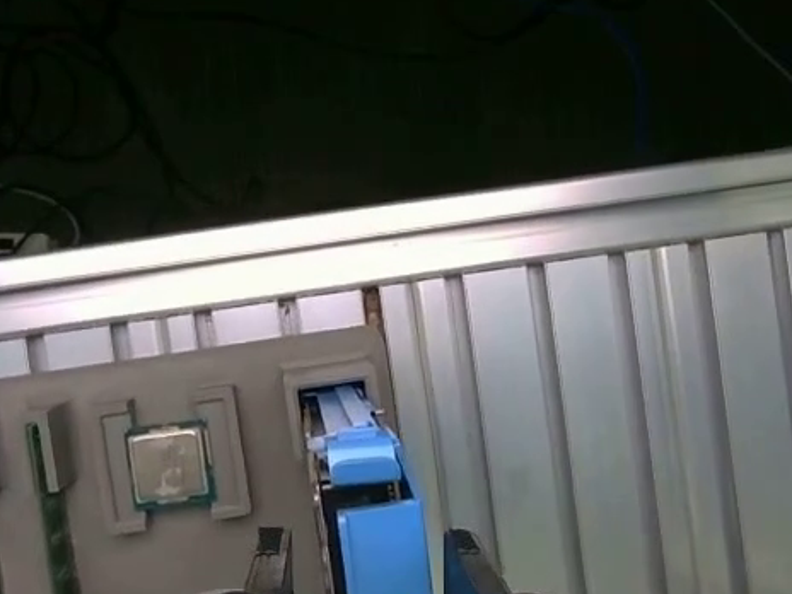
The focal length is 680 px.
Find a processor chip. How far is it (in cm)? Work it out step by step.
Position in the image: (169, 468)
Endpoints: (164, 425), (174, 504)
Apparent size = √((174 − 164)² + (504 − 425)²) = 80 px
True size ≈ 3.6 cm
Depth = focal length × true size / apparent size = 680 × 3.6 / 80 = 30.6 cm
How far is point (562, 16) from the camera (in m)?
1.15
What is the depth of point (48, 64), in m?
1.13
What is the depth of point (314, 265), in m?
0.32
